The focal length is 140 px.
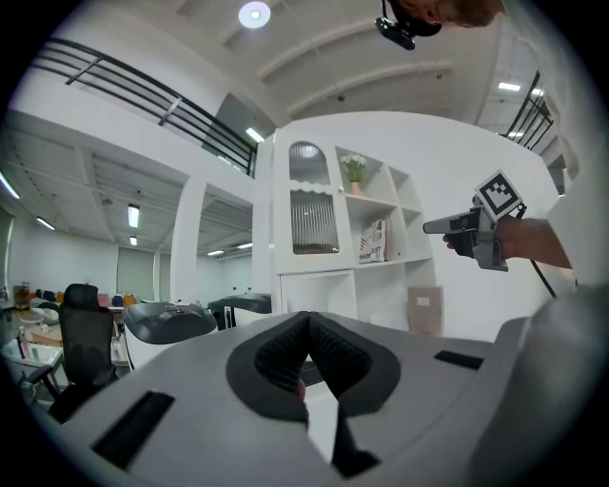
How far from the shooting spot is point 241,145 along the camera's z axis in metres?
2.230

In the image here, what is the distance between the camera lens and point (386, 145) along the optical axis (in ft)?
4.003

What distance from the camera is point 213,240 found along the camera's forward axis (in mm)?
4257

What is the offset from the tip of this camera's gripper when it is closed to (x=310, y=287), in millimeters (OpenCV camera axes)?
(24, 391, 1233)

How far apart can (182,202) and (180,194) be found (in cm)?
90.4

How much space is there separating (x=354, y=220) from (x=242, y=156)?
7.846ft

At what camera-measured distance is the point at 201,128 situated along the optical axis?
148.1 cm

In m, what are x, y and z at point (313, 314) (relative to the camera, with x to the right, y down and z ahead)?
(0.005, 0.055, 0.102)

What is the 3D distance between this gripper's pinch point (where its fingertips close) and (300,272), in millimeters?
355

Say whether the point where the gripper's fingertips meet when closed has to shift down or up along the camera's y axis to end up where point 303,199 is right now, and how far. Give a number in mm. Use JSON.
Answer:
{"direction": "up", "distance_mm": 211}

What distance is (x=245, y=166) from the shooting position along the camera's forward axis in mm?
2237

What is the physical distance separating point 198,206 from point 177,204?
1.318m

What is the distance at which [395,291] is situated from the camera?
0.976 meters

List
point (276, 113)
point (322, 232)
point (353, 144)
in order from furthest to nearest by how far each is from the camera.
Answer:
point (276, 113), point (353, 144), point (322, 232)

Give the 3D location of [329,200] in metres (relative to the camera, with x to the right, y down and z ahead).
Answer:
(0.090, -0.166, 0.562)

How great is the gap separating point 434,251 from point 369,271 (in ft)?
1.614

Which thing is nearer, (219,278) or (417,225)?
(417,225)

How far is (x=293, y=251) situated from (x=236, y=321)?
0.979 metres

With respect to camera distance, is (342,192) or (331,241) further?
(342,192)

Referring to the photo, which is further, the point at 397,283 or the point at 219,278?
the point at 219,278

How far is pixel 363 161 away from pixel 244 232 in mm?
3771

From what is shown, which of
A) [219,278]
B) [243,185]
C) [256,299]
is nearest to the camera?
[256,299]

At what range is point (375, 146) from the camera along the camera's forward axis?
4.205ft

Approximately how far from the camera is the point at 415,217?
875 millimetres

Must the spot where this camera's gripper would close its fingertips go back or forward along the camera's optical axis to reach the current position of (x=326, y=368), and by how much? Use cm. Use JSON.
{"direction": "back", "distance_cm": 3.4}

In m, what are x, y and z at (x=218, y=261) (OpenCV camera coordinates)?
(-3.581, 0.793, 5.244)

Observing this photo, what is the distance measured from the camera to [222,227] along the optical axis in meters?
3.372
